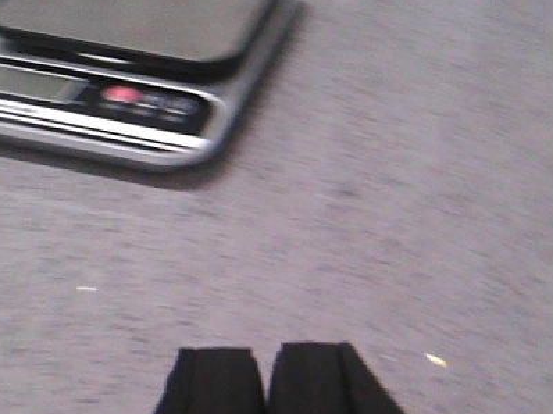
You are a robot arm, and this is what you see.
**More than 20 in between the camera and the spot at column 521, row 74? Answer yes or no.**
no

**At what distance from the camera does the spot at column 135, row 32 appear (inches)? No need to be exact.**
about 13 in

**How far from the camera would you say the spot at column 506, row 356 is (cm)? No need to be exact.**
about 25 cm

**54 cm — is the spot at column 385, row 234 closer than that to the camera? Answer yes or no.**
yes

